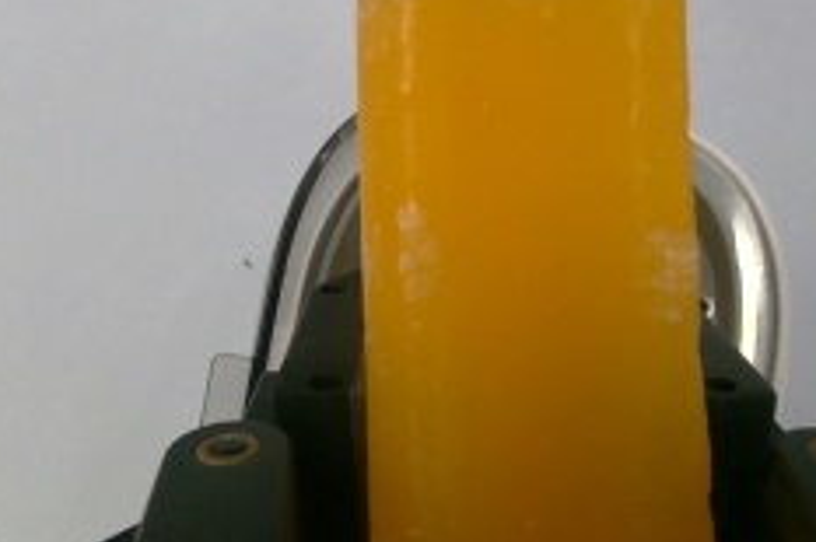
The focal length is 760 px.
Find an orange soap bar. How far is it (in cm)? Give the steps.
Pixel: (541, 536)
Opposite edges: (369, 368), (695, 359)
Size in pixels = √((695 - 369)² + (368 - 359)²) = 326 px
Actual size ≈ 3.4 cm
Distance from the camera = focal length · actual size / size in pixels = 760 · 3.4 / 326 = 7.9 cm
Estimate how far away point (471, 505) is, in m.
0.07
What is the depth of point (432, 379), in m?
0.08
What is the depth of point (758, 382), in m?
0.09
